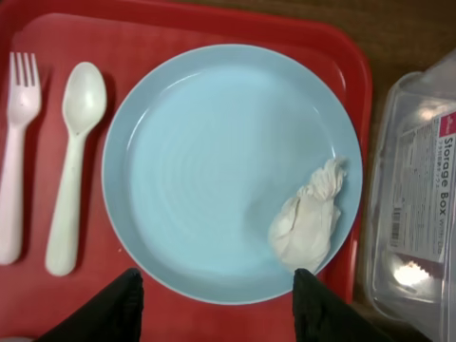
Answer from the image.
**Question:** In the direction the fingers point, how far is the white spoon at (84, 104) ahead of the jaws?
**Answer:** 164 mm

**Question:** In the direction the fingers point, how far is the plate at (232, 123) ahead of the jaws?
**Answer:** 161 mm

**Question:** In the direction the fingers point, how far is the white fork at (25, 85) ahead of the jaws?
**Answer:** 173 mm

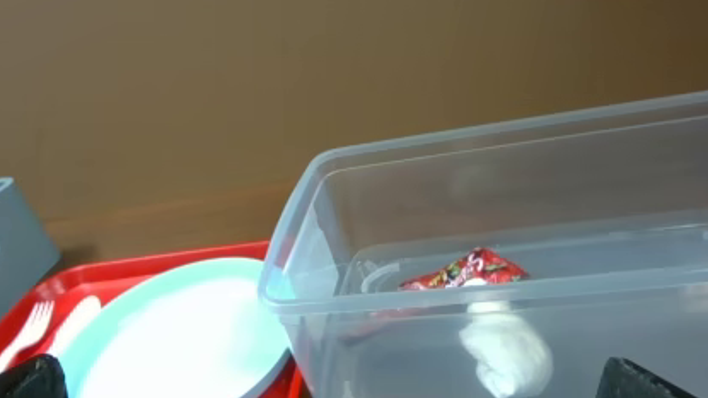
**Question:** In the direction the fingers point, how far is the plate at (174, 359) ahead of the jaws?
**Answer:** 233 mm

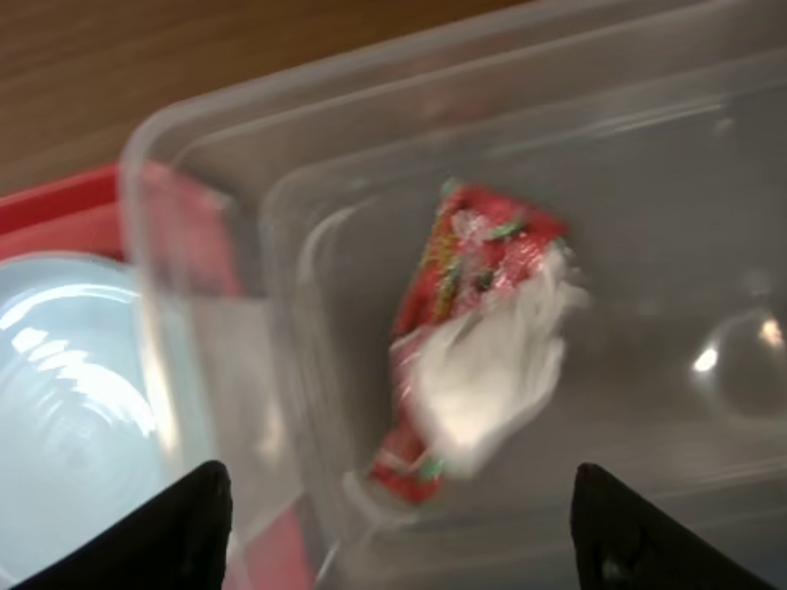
**Question:** In the direction the fingers point, how far is the plate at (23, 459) ahead of the jaws?
**Answer:** 126 mm

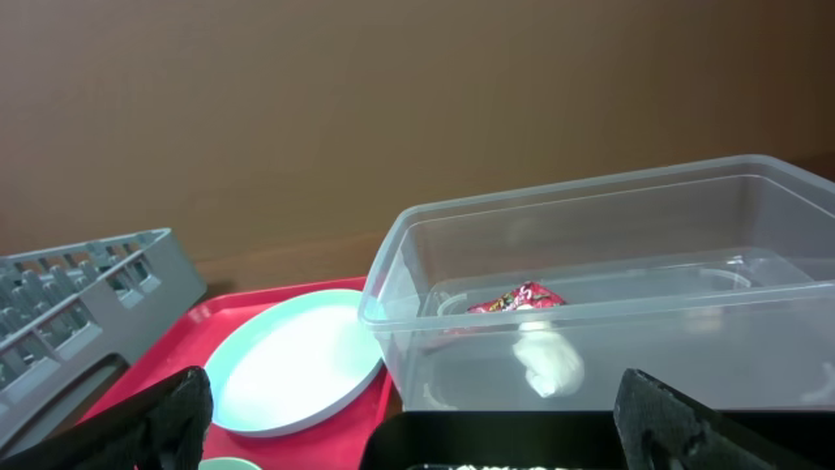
**Question:** In the direction the fingers point, how far is the plate at (294, 364) ahead of the jaws?
**Answer:** 239 mm

